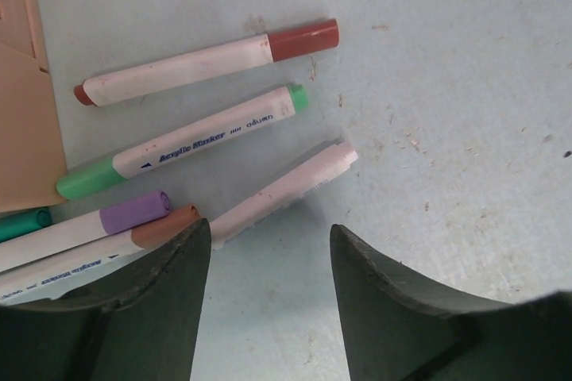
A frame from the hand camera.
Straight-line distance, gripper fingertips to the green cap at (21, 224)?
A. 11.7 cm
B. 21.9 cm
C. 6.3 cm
A
